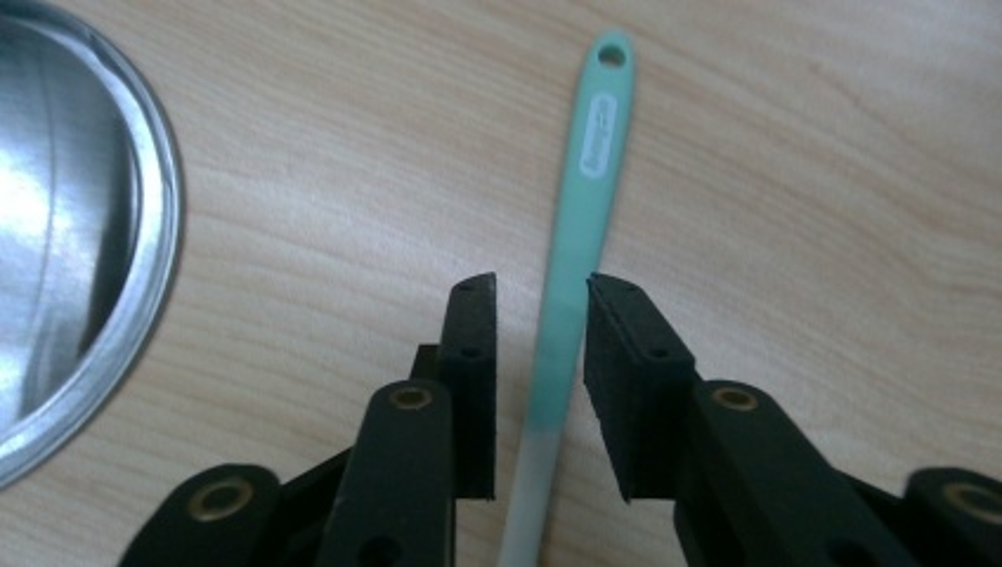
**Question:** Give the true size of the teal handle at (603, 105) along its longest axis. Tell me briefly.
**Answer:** Along its longest axis, the teal handle at (603, 105) measures 4.3in.

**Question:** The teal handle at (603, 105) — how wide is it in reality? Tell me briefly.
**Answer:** In reality, the teal handle at (603, 105) is 0.5in wide.

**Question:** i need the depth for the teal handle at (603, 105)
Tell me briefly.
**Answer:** The teal handle at (603, 105) has a depth from the camera of 5.4in.

